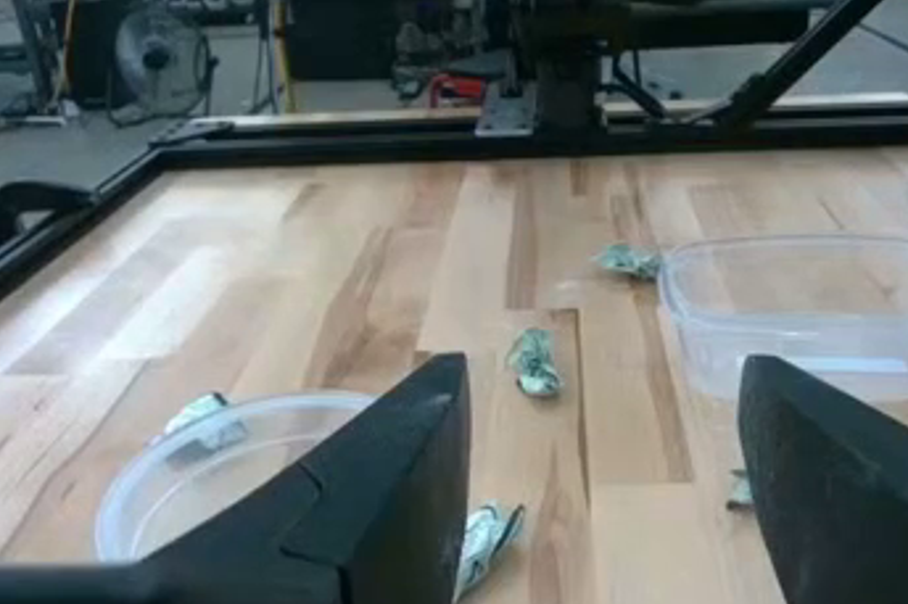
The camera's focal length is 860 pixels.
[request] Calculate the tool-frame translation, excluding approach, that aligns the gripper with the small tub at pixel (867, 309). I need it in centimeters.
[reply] right: 17.2 cm, down: 13.8 cm
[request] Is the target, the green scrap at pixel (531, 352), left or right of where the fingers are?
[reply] left
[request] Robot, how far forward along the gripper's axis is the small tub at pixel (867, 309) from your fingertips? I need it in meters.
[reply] 0.328 m
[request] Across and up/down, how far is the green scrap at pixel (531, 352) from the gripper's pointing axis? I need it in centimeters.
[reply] left: 1.1 cm, down: 14.1 cm
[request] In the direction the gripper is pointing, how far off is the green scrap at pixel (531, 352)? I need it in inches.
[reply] 11.2 in
